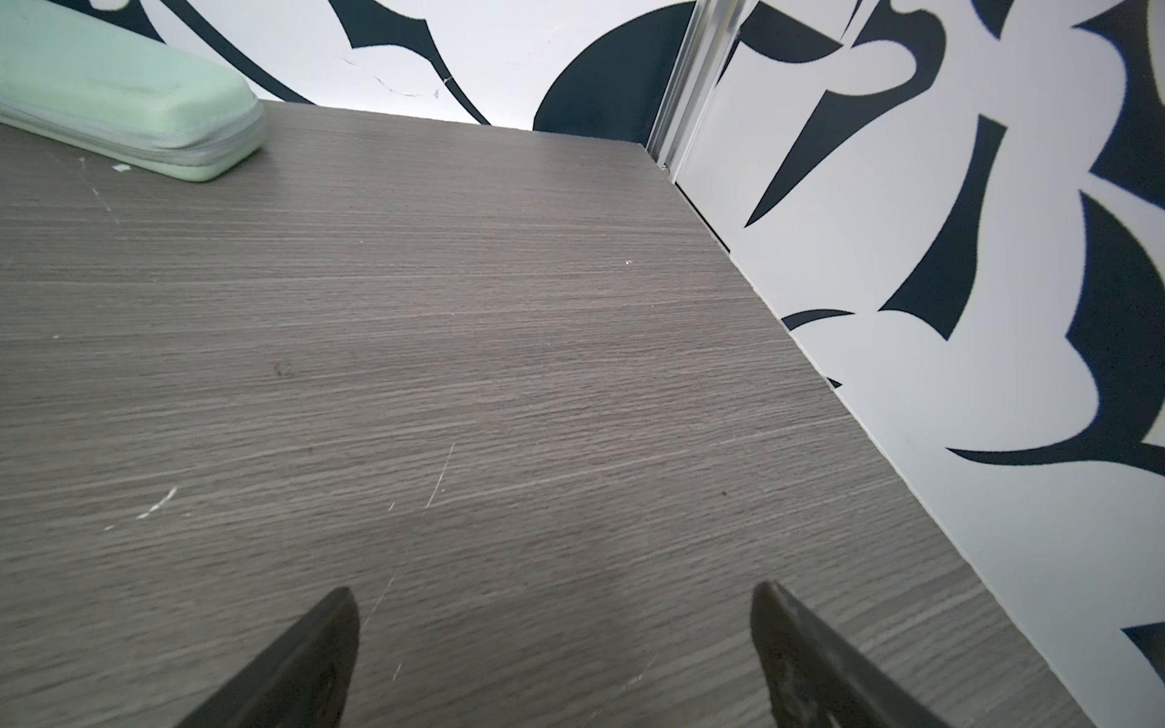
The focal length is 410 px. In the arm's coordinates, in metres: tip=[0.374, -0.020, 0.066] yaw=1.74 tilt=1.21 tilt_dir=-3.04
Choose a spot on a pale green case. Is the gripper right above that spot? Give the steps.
Pale green case: at (127, 101)
Where the gripper would land: (533, 645)
Offset right in the image ≈ -0.227 m
Offset up in the image ≈ 0.212 m
Image right, in the arm's axes = (cos(yaw), sin(yaw)) = (cos(1.74), sin(1.74)) = (-0.168, 0.986)
Image up, in the arm's axes = (-sin(yaw), cos(yaw)) = (-0.986, -0.168)
Move = offset right × image right + offset up × image up = -0.227 × (-0.168, 0.986) + 0.212 × (-0.986, -0.168) = (-0.171, -0.259) m
Goal = tip + move = (0.374, -0.020) + (-0.171, -0.259) = (0.203, -0.279) m
Length of the move = √((-0.171)² + (-0.259)²) = 0.310 m
Lined up (within 0.02 m)? 0.310 ≥ 0.02, so no
